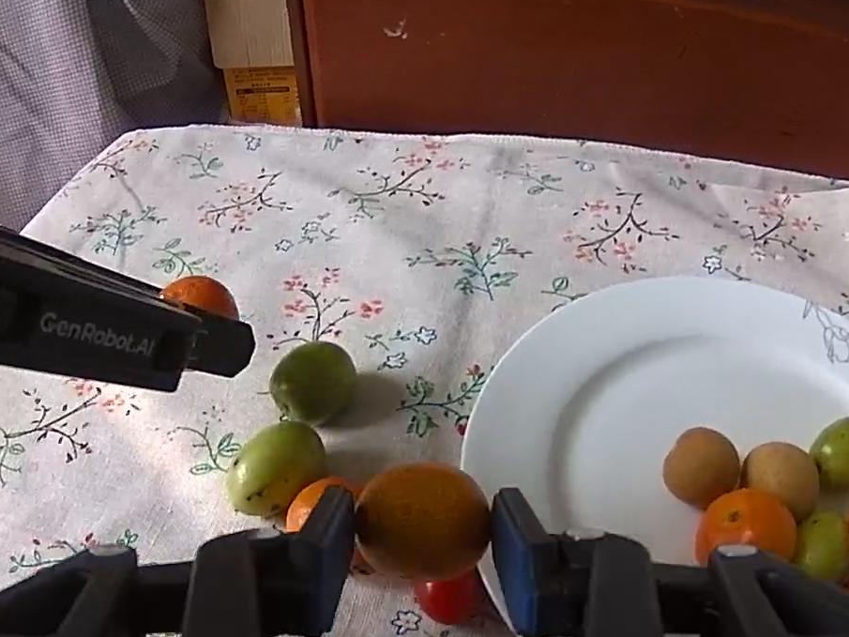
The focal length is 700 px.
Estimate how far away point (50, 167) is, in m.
0.570
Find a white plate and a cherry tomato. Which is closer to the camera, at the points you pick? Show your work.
White plate: at (578, 417), depth ≈ 25.3 cm
Cherry tomato: at (447, 603), depth ≈ 19.4 cm
Compare the depths: 19.4 < 25.3
Answer: cherry tomato
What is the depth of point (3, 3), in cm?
46.4
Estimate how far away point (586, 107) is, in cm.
37.8
